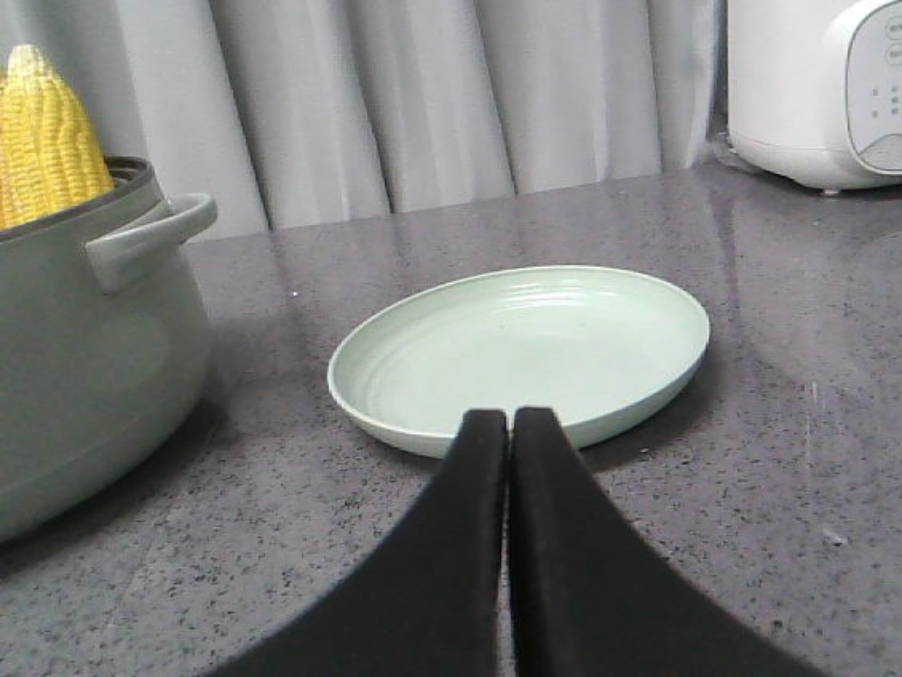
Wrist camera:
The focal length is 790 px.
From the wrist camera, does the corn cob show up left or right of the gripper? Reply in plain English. To reach the corn cob, the hand has to go left.
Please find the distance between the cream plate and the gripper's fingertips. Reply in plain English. The Euclidean distance from the gripper fingertips to the cream plate is 32.6cm.
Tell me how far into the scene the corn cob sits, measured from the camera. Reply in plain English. The corn cob appears at a camera distance of 41.4cm.
